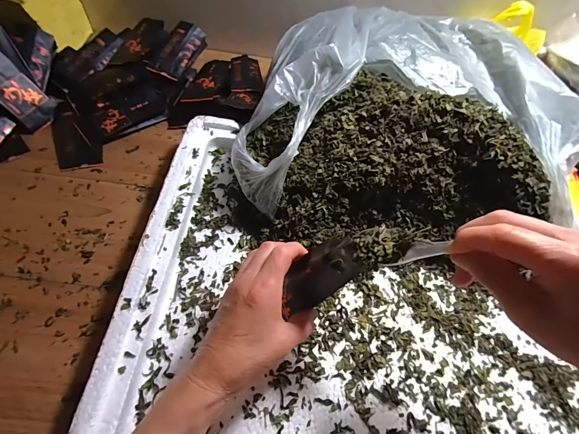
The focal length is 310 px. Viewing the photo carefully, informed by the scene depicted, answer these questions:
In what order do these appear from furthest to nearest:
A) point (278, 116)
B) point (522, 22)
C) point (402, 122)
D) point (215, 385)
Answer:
1. point (522, 22)
2. point (278, 116)
3. point (402, 122)
4. point (215, 385)

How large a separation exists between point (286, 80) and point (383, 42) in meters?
0.15

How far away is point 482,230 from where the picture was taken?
20.0 cm

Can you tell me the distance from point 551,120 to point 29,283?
25.38 inches

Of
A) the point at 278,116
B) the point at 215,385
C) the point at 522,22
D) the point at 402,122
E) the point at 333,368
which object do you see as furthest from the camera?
the point at 522,22

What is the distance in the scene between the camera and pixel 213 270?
1.195 feet

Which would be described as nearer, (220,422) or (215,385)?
(215,385)

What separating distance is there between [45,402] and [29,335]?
2.83 inches

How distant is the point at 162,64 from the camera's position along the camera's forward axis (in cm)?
51.9

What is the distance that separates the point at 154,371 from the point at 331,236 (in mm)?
235

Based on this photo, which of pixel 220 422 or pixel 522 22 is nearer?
pixel 220 422

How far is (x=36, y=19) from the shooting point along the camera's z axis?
489 mm

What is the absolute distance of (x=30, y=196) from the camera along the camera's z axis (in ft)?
1.35

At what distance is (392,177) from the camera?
1.172 ft

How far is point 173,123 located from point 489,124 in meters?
0.46

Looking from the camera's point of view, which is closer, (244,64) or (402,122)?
(402,122)

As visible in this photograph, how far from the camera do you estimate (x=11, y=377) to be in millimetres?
302

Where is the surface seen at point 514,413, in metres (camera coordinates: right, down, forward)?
(0.232, 0.202, 0.316)

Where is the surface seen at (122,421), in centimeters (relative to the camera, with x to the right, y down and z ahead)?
(-14.5, 17.8, 26.7)

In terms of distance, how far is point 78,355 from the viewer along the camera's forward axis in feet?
1.05

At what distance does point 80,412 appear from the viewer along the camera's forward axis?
0.829 ft

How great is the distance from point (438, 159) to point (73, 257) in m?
0.46

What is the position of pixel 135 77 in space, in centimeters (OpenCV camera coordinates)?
(-25.0, -22.7, 49.7)
